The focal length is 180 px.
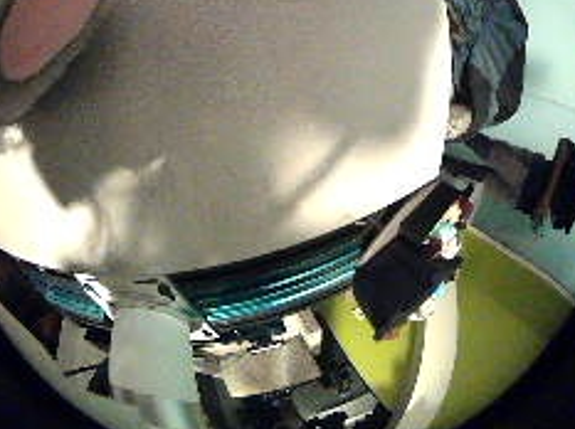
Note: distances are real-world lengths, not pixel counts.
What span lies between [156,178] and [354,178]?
0.407ft

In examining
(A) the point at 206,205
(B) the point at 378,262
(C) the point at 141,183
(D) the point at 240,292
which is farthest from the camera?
(B) the point at 378,262

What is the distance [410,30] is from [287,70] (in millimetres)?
114

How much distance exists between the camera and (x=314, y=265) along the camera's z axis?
0.249 m

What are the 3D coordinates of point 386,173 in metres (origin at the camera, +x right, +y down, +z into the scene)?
(0.082, -0.028, 0.142)

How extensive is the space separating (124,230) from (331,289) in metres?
0.295

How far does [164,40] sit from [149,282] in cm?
21.2

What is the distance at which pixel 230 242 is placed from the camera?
0.122 m

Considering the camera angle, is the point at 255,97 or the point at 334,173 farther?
the point at 334,173

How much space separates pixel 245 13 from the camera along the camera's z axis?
1.85 inches

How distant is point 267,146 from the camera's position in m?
0.092

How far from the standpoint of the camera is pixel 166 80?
5.5 cm

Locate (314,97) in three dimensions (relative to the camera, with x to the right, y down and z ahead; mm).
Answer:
(15, -60, 84)

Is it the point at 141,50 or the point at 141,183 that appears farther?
the point at 141,183

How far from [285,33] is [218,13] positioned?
0.111 feet

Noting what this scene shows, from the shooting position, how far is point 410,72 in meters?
0.096

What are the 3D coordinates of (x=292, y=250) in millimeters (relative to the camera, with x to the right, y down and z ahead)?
(5, 40, 214)

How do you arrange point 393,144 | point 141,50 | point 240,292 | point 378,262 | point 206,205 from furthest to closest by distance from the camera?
point 378,262 → point 240,292 → point 393,144 → point 206,205 → point 141,50

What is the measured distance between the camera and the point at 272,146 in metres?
0.093

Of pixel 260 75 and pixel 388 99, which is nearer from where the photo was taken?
pixel 260 75

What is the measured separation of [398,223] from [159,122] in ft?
3.046

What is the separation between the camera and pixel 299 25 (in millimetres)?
58

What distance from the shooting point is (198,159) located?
8.3 cm
